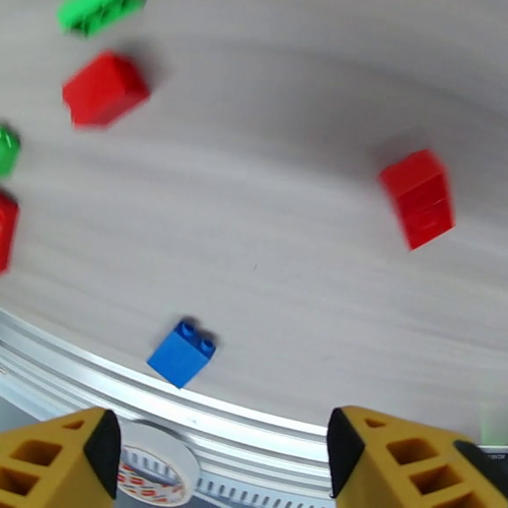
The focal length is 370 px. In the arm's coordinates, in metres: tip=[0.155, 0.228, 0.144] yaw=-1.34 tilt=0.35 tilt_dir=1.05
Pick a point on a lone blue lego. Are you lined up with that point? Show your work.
Lone blue lego: pixel (181, 351)
Going straight down, the gripper lands at: (293, 275)
Gap right in the image ≈ -0.067 m
Gap up in the image ≈ -0.052 m
Image right, in the arm's axes = (cos(yaw), sin(yaw)) = (cos(-1.34), sin(-1.34)) = (0.229, -0.973)
Image up, in the arm's axes = (-sin(yaw), cos(yaw)) = (0.973, 0.229)
Move = gap right × image right + gap up × image up = -0.067 × (0.229, -0.973) + (-0.052) × (0.973, 0.229) = (-0.066, 0.053) m
Target = tip + move = (0.155, 0.228) + (-0.066, 0.053) = (0.089, 0.281) m
Distance to move = √((-0.066)² + 0.053²) = 0.085 m
Lined up (within 0.02 m)? 0.085 ≥ 0.02, so no
